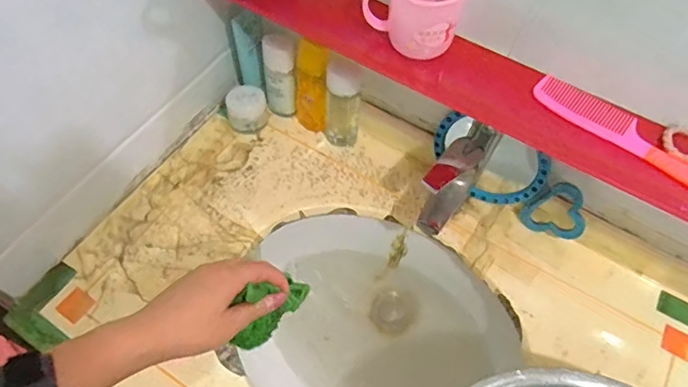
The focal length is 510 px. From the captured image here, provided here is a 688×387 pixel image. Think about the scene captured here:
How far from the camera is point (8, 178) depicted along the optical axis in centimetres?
57.0

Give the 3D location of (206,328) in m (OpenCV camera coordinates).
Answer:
(-0.111, 0.110, 0.415)

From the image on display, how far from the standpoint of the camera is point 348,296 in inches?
32.36

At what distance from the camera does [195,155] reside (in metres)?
0.79

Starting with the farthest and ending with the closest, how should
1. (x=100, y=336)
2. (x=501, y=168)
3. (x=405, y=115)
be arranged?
(x=501, y=168) > (x=405, y=115) > (x=100, y=336)

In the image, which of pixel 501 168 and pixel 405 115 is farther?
pixel 501 168

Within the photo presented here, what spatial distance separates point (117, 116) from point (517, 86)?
0.50 meters

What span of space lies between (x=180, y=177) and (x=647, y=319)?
679 mm

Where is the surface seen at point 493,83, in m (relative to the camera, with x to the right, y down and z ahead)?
(0.173, -0.128, 0.594)

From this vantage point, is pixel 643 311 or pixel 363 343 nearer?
pixel 643 311

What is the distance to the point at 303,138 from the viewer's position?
82.0 centimetres

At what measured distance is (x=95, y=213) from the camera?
0.71 metres

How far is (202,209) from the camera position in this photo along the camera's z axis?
0.73 m

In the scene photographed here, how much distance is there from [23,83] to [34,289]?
288mm

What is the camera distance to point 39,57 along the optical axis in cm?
52.5

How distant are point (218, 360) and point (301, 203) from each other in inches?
9.62

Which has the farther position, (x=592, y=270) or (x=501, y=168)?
(x=501, y=168)

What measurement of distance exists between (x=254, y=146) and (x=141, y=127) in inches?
6.65

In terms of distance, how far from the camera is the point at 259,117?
0.81 m

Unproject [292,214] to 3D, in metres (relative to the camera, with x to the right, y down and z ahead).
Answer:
(-0.074, 0.030, 0.740)

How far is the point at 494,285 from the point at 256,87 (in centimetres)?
46.3

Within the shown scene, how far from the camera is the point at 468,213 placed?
74.7 cm

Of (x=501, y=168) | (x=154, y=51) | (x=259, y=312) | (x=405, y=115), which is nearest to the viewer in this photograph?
(x=259, y=312)
